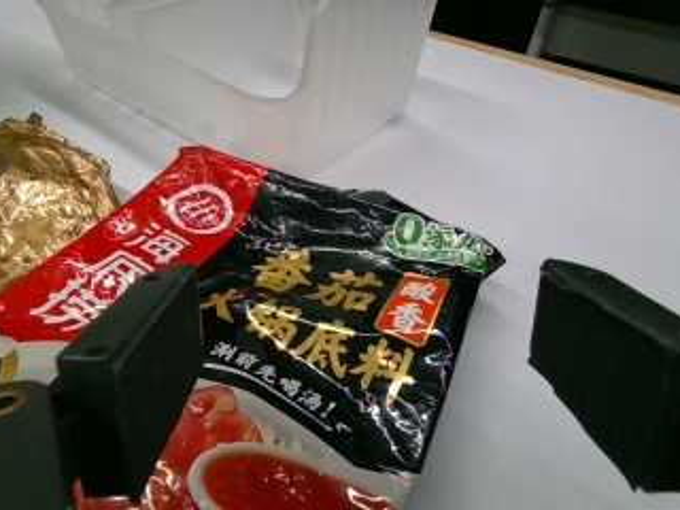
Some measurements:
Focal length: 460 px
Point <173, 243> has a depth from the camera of 175 mm.
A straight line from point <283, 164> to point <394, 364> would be 130 mm long.
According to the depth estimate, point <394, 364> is 139 mm from the camera.
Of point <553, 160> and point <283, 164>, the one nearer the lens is point <283, 164>.
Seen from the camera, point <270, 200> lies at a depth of 191 mm.
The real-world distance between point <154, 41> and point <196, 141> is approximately 71 mm.
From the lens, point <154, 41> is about 272 mm away.
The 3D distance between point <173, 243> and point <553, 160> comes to 228 mm.
